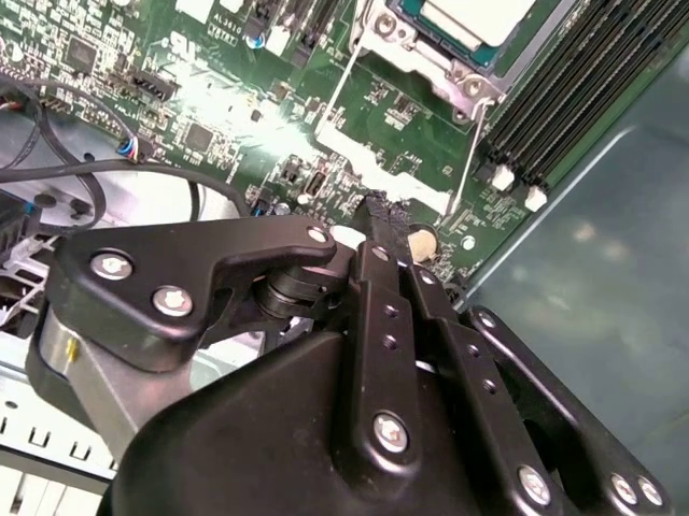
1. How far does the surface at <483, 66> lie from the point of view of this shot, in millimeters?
180
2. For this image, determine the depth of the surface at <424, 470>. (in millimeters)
67
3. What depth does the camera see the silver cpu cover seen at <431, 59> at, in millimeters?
178
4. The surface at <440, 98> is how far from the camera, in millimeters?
193
